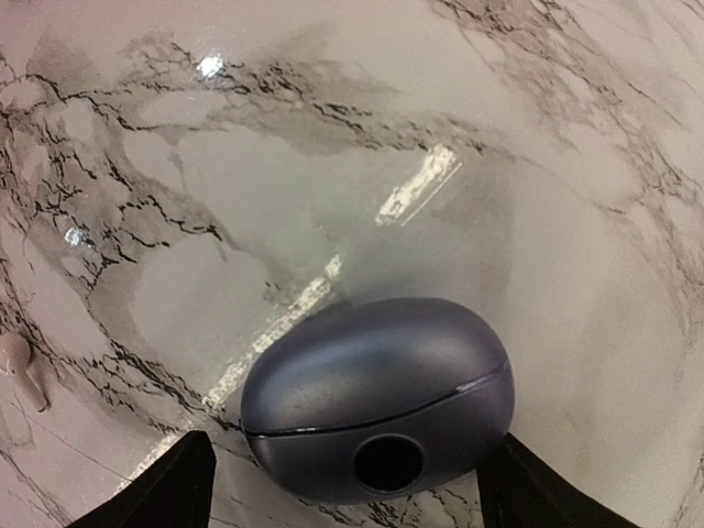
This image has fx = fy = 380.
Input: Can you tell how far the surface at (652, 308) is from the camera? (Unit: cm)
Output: 9.1 cm
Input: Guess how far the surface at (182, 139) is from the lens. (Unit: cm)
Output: 10.2 cm
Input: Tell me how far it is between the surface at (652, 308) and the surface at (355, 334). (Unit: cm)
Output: 9.6 cm
